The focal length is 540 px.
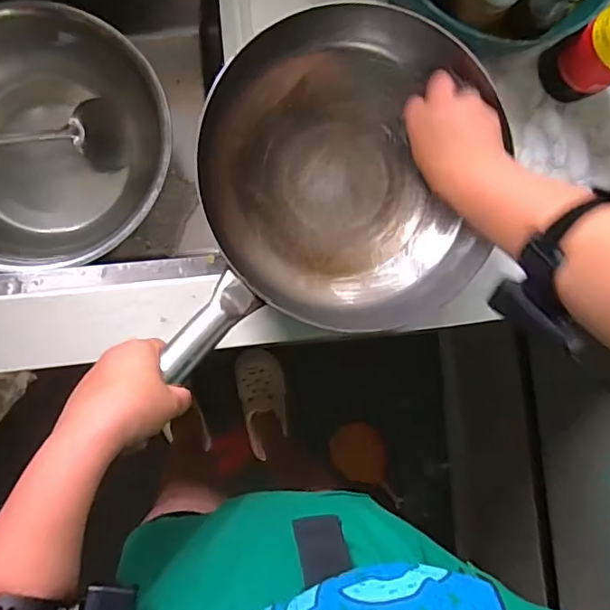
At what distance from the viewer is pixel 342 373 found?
1.521 metres

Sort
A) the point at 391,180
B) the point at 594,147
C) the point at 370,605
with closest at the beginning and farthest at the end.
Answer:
the point at 370,605 < the point at 391,180 < the point at 594,147

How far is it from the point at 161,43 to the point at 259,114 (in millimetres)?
303

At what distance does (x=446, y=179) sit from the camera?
1.552 ft

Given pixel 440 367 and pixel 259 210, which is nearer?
pixel 259 210

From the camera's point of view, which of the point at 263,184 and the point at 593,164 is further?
the point at 593,164

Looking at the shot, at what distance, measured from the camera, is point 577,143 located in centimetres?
68.5

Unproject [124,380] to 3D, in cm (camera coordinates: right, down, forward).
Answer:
(-14.1, 5.6, 41.0)

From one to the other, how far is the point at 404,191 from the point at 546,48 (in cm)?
26.2

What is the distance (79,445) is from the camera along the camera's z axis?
36.3cm

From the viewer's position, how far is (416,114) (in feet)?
1.769

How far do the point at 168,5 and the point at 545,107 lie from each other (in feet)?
1.762

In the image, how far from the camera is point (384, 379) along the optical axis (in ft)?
4.951

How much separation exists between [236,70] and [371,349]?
1068mm

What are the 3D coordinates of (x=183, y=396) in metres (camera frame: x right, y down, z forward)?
(-0.104, 0.074, 0.450)

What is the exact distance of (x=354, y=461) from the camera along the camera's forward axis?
151.8cm

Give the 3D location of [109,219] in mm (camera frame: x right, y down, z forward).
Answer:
(-261, -117, 684)

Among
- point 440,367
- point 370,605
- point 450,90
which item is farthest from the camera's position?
point 440,367

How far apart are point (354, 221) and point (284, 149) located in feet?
0.374

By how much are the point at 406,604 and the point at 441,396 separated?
1.285 meters

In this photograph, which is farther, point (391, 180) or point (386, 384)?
point (386, 384)

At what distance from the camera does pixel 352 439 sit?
1514 millimetres

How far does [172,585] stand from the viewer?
1.291ft
